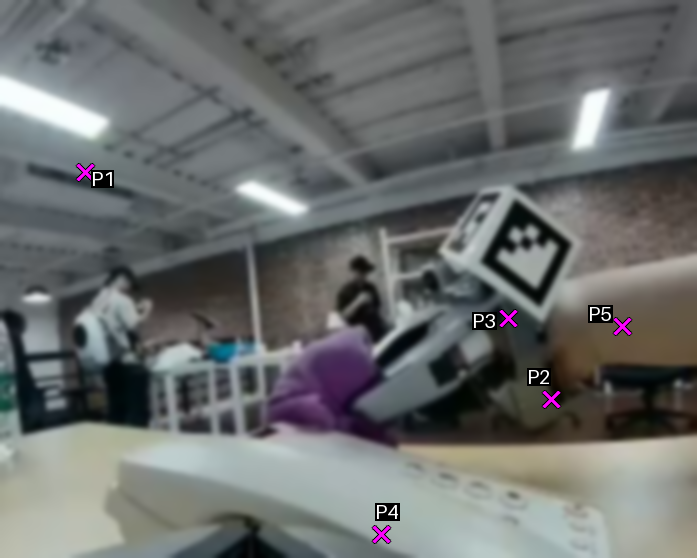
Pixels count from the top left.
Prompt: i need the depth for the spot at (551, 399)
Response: The distance between the lens and the spot at (551, 399) is 289 millimeters.

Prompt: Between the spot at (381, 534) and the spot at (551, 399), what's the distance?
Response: The vector from the spot at (381, 534) to the spot at (551, 399) has a length of 220 millimeters.

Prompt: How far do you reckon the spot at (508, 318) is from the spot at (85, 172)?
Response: The segment joining the spot at (508, 318) and the spot at (85, 172) has a length of 4130 millimeters.

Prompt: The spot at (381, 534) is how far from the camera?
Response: The camera is separated from the spot at (381, 534) by 117 millimeters.

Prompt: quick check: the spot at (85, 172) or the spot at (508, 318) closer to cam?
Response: In this photo, of the spot at (85, 172) and the spot at (508, 318), the one closer to the camera is the spot at (508, 318).

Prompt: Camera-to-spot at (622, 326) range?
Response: Measured from the camera, the spot at (622, 326) is 274 millimeters away.

